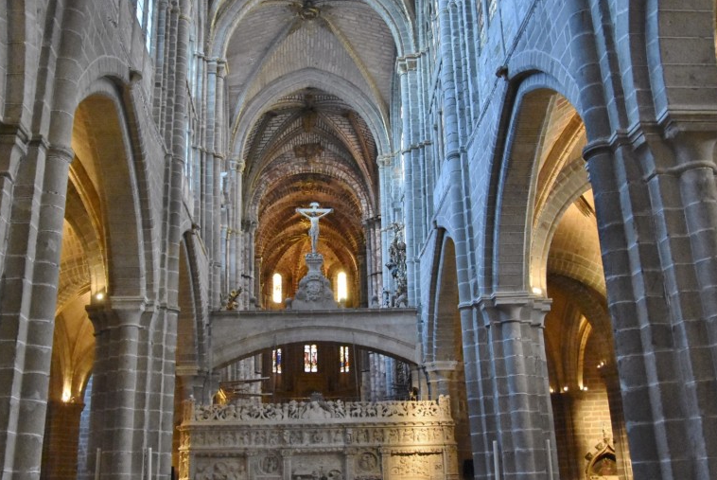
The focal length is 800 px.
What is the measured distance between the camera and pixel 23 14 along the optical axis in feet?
28.3

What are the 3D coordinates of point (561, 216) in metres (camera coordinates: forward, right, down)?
(18.59, 4.63, -0.54)

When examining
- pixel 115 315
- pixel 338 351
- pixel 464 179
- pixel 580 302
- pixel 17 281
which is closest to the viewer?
pixel 17 281

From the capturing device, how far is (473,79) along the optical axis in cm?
1706

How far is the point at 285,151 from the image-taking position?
1603 inches

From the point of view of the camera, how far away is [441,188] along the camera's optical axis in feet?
64.9

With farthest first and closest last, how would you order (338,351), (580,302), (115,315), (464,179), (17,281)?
(338,351)
(580,302)
(464,179)
(115,315)
(17,281)

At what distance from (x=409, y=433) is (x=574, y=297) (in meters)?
9.71

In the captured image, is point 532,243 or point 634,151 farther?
point 532,243

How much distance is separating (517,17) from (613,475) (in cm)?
1932

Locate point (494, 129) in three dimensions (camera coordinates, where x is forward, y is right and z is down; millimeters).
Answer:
(14513, 2424, -1980)

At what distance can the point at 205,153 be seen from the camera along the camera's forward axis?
2478cm

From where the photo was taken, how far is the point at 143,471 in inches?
547

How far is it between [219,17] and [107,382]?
16315mm

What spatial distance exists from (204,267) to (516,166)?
11475mm

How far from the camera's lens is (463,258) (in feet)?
54.1

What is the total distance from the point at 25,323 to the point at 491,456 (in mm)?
9450

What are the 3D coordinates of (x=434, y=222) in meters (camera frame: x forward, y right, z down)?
(20.75, 1.95, -0.44)

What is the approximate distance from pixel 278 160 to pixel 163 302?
86.8ft

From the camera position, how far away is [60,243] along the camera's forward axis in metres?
9.07

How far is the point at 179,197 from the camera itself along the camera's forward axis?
16.5m

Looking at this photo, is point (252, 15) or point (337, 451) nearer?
point (337, 451)

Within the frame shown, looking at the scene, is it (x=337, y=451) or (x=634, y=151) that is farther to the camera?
(x=337, y=451)
